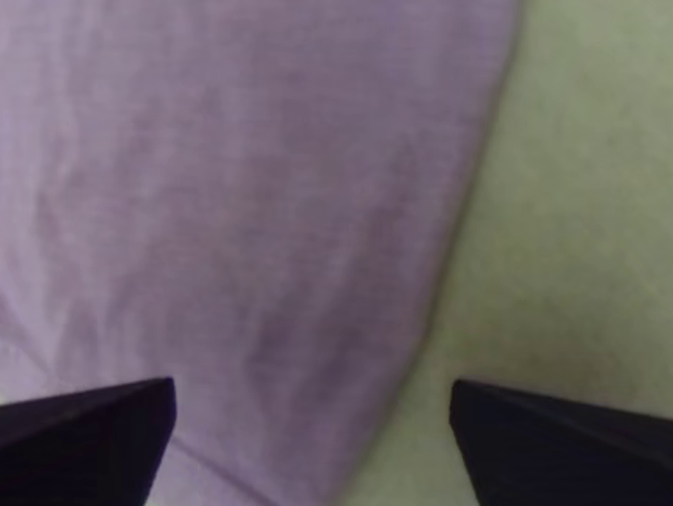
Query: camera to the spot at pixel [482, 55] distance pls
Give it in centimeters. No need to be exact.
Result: 12
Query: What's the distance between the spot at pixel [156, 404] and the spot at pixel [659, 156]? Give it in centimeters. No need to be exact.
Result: 13
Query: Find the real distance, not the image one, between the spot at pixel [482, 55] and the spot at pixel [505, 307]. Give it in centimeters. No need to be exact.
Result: 6
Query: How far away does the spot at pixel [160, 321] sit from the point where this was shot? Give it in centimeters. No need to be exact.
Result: 14
